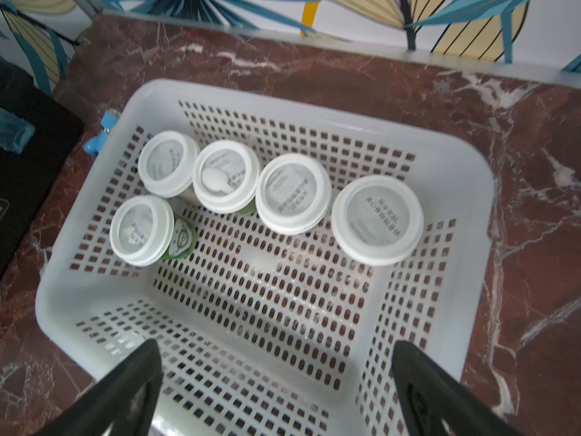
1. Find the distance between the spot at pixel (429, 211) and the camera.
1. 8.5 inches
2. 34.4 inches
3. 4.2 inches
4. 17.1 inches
1. 8.5 inches
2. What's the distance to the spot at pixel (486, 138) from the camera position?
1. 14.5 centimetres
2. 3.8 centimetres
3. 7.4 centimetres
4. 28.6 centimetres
4. 28.6 centimetres
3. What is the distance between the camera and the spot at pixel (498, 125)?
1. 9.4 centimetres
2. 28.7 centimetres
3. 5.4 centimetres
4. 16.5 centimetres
2. 28.7 centimetres
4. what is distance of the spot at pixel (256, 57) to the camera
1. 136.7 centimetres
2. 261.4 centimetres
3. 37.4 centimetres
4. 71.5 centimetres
3. 37.4 centimetres
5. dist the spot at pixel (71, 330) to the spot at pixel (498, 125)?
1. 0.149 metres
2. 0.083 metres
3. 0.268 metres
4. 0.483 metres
4. 0.483 metres
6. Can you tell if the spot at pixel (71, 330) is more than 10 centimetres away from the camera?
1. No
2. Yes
2. Yes
